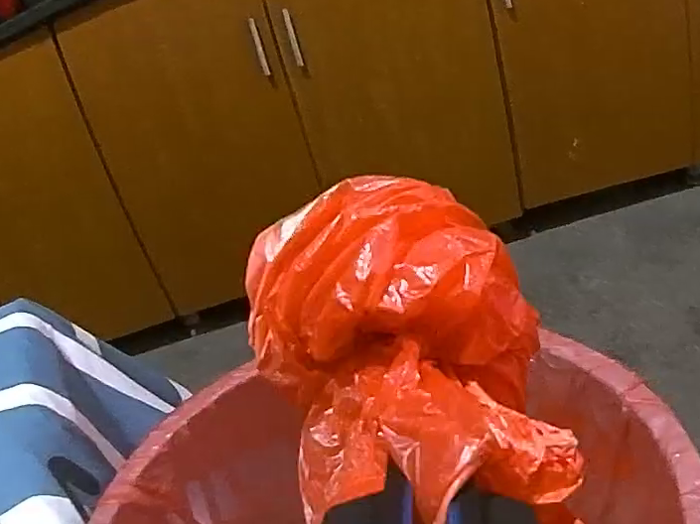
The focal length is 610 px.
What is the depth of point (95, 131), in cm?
96.1
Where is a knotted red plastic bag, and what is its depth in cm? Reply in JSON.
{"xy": [389, 315], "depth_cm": 12.2}
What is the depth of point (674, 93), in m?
1.143
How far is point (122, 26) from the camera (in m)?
0.871
